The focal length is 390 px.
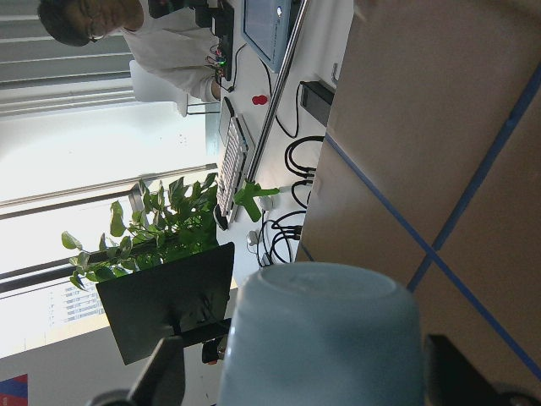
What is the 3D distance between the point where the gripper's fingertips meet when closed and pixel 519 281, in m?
0.28

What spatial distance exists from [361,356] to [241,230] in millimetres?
1238

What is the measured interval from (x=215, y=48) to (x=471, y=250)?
967 millimetres

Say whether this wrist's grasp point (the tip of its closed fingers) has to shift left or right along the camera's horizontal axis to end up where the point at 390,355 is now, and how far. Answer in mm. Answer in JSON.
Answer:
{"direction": "right", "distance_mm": 22}

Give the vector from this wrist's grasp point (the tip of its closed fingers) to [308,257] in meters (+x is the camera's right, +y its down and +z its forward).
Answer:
(0.055, 0.043, 0.568)

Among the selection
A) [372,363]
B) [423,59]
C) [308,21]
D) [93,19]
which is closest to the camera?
[372,363]

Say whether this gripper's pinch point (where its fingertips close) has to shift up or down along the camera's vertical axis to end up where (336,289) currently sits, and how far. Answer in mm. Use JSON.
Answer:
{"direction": "up", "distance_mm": 30}

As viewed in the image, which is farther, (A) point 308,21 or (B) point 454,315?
(A) point 308,21

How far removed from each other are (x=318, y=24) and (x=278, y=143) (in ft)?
0.99

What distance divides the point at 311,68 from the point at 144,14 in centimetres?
85.5

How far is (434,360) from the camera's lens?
13.4 centimetres

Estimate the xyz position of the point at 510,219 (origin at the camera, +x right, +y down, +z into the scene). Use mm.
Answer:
(206, 14, 338)

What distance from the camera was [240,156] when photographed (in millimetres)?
1094

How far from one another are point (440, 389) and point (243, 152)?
978 mm

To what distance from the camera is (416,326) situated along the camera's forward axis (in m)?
0.12

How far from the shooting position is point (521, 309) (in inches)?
13.68

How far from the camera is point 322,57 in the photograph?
0.68 meters

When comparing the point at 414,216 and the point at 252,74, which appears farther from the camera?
the point at 252,74

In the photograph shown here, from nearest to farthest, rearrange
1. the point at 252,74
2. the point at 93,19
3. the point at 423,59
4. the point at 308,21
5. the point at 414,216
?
the point at 423,59 < the point at 414,216 < the point at 308,21 < the point at 252,74 < the point at 93,19

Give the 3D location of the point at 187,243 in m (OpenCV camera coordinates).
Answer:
(-0.637, 0.300, 2.943)

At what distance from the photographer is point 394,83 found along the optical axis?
432 millimetres

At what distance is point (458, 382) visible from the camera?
4.62 inches

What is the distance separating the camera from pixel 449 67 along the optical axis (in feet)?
1.19

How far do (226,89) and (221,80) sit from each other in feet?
0.17

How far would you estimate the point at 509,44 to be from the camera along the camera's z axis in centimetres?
30.8

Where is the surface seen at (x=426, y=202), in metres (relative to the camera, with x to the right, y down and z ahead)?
(0.167, -0.001, 0.426)

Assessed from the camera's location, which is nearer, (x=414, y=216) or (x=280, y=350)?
(x=280, y=350)
